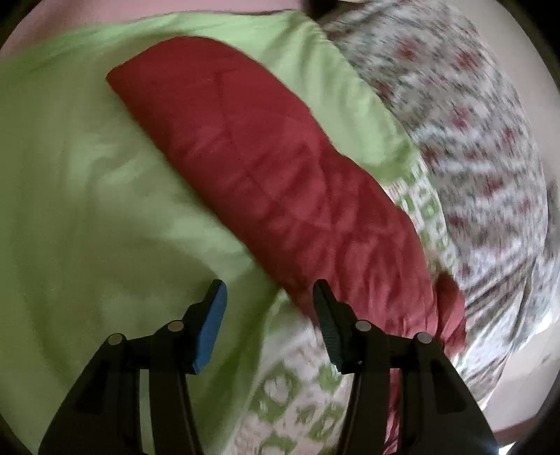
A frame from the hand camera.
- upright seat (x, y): Not in frame
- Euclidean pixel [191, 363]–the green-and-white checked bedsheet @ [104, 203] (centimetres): No green-and-white checked bedsheet in view
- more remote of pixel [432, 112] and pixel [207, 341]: pixel [432, 112]
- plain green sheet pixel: [88, 210]
